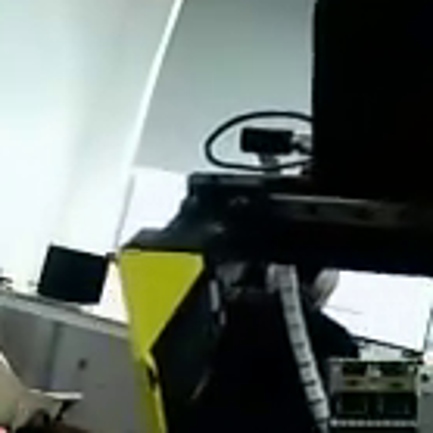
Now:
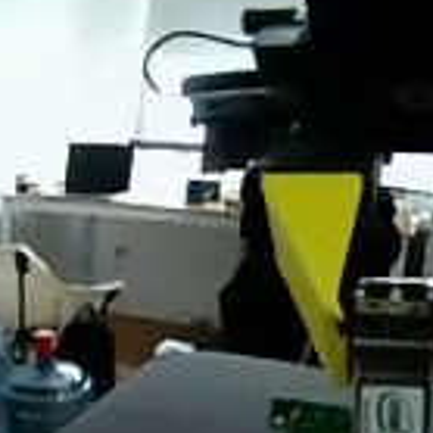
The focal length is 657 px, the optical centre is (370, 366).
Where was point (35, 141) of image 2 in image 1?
[16, 238]
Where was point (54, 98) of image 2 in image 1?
[42, 197]
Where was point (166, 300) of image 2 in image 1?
[120, 420]
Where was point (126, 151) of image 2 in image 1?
[102, 262]
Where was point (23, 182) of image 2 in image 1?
out of view
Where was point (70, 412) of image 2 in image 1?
out of view
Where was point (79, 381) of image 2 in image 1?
out of view
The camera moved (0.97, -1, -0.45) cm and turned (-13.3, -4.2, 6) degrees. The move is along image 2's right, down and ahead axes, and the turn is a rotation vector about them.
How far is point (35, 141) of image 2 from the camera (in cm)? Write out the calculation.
Match in image 1: (16, 238)
Lens distortion: too large to triangulate
Estimated depth ~ 265.5 cm
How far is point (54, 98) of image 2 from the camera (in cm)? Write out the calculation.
Match in image 1: (42, 197)
Lens distortion: too large to triangulate
Estimated depth ~ 270.7 cm
